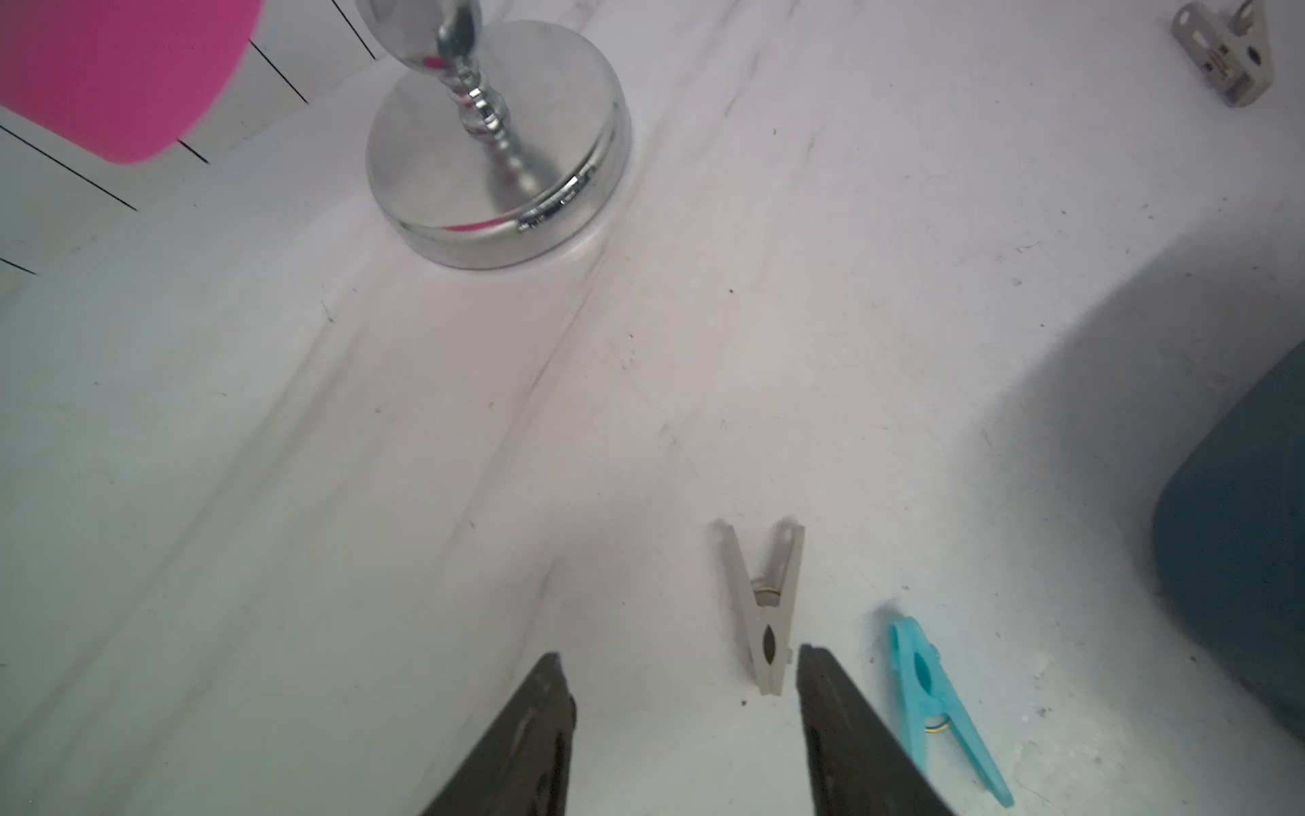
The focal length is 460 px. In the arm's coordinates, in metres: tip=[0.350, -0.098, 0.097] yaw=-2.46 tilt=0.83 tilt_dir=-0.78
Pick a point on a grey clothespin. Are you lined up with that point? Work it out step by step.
Grey clothespin: at (766, 606)
Where the gripper would land if it went straight down: (695, 630)
Gap right in the picture ≈ 0.027 m
Gap up in the picture ≈ 0.008 m
Picture right, in the arm's axes = (cos(yaw), sin(yaw)) = (cos(-2.46), sin(-2.46)) = (-0.777, -0.630)
Picture up, in the arm's axes = (-sin(yaw), cos(yaw)) = (0.630, -0.777)
Move = gap right × picture right + gap up × picture up = 0.027 × (-0.777, -0.630) + 0.008 × (0.630, -0.777) = (-0.016, -0.023) m
New position = tip + move = (0.350, -0.098) + (-0.016, -0.023) = (0.334, -0.121) m
Distance to move = √((-0.016)² + (-0.023)²) = 0.028 m
Lined up (within 0.02 m)? 0.028 ≥ 0.02, so no
